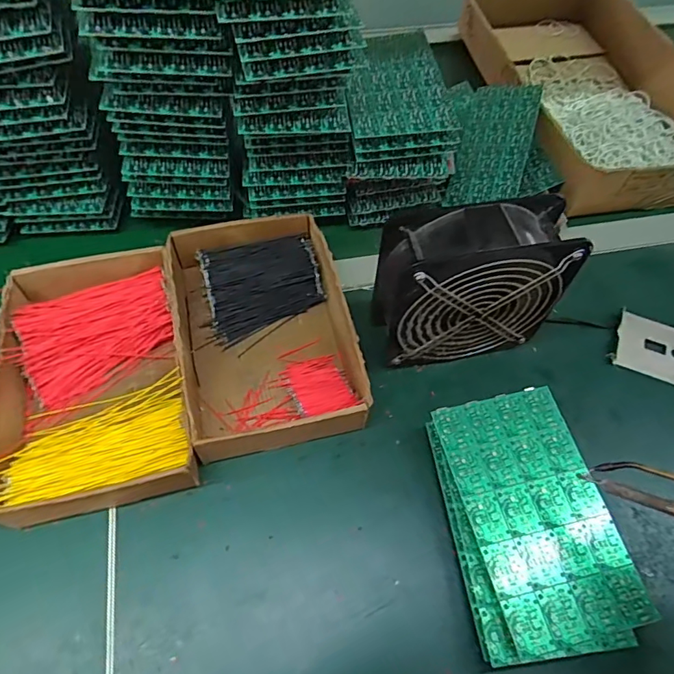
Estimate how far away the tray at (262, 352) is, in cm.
47.8
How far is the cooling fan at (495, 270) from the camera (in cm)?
44.1
